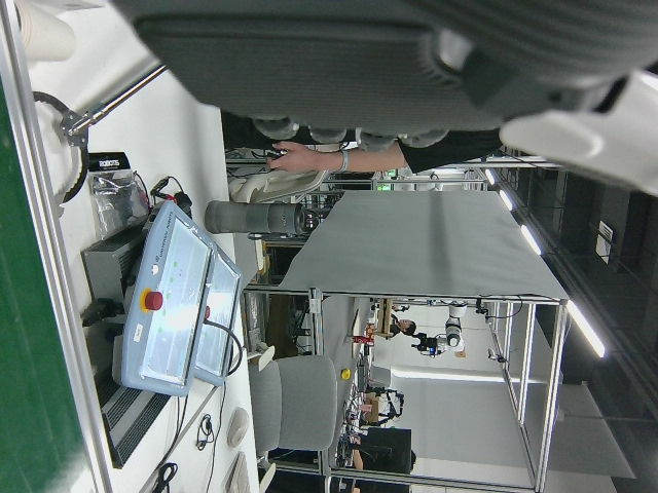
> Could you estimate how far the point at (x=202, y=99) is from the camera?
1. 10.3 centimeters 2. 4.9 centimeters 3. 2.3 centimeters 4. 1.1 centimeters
1
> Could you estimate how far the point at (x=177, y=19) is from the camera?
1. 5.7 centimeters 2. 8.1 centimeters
2
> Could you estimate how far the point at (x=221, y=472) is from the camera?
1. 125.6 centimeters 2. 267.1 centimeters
1
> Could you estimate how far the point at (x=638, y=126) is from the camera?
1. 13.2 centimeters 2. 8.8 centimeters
2
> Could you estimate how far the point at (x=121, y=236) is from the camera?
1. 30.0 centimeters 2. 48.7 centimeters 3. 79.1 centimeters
3
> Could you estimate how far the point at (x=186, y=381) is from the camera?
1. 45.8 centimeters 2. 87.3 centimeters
2
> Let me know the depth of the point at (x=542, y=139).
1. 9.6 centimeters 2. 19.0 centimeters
1
